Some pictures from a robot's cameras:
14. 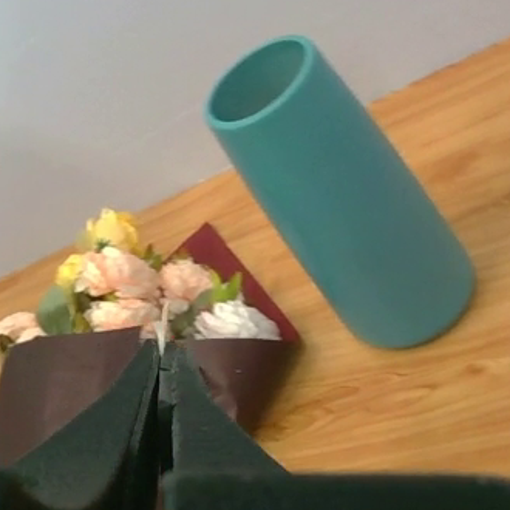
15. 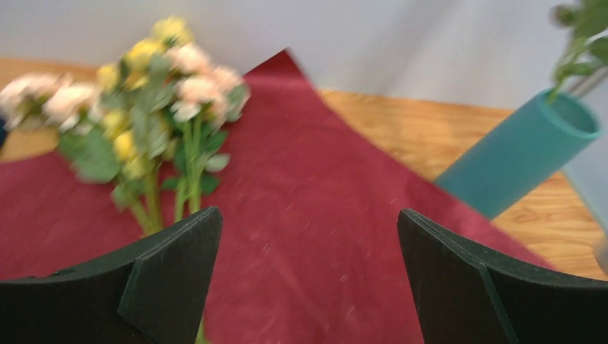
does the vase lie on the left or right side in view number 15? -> right
